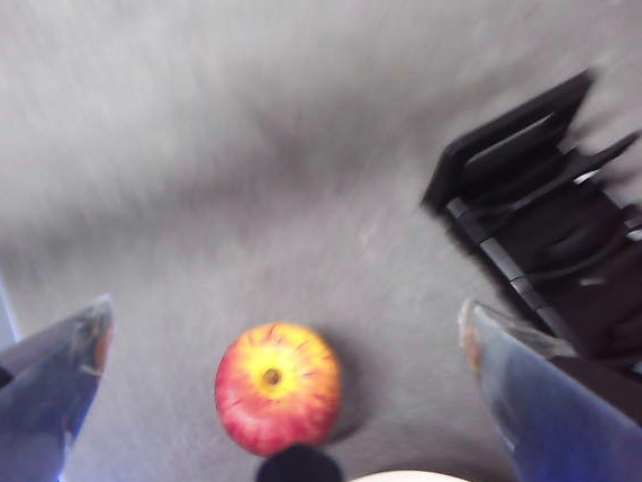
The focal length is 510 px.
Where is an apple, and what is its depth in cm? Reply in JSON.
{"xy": [279, 385], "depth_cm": 26.5}
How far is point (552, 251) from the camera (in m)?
0.337
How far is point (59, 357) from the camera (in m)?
0.099
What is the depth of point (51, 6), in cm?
50.4
